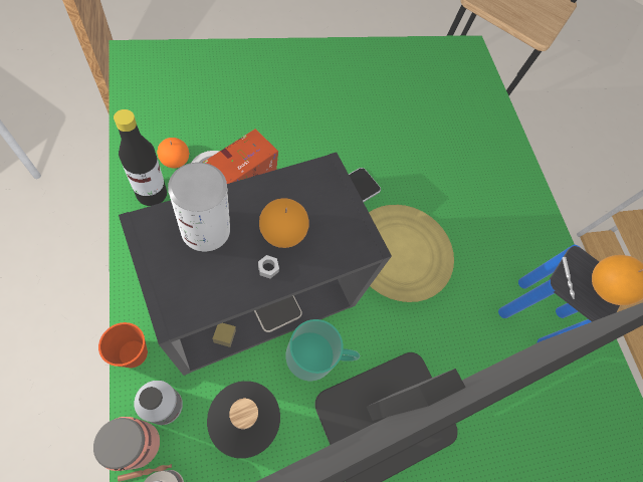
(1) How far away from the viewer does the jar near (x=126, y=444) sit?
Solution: around 0.617 meters
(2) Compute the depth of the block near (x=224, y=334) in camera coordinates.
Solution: around 0.776 meters
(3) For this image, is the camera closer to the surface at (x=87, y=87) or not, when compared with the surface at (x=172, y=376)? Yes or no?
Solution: no
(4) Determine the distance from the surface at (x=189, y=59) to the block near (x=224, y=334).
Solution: around 0.678 meters
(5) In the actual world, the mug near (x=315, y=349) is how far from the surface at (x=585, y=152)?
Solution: around 2.146 meters
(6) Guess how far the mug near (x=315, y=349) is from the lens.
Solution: around 0.829 meters
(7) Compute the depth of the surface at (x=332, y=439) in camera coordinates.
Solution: around 0.764 meters
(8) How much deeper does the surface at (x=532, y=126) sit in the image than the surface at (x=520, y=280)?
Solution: around 1.422 meters
